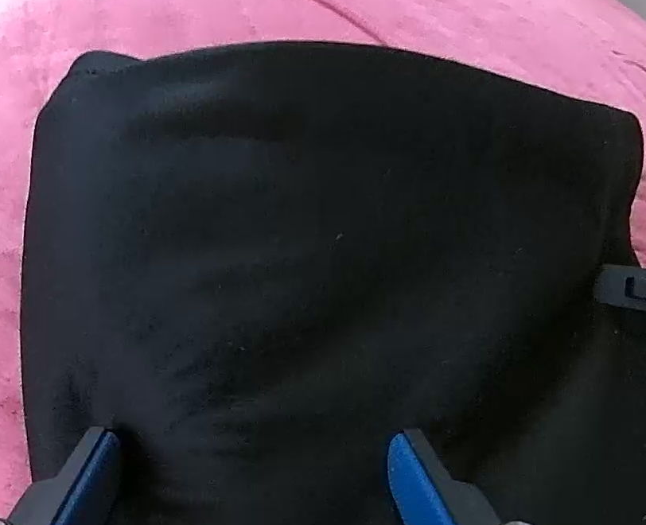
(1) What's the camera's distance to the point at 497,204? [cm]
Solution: I'd estimate 17.3 centimeters.
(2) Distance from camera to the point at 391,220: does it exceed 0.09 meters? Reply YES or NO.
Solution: YES.
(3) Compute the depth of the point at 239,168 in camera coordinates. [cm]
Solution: That's 14.4 centimeters.
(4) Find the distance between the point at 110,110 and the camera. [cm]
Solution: About 15.4 centimeters from the camera.
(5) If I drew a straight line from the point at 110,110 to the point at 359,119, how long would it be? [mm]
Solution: approx 86 millimeters
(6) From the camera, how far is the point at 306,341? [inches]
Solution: That's 5.2 inches.
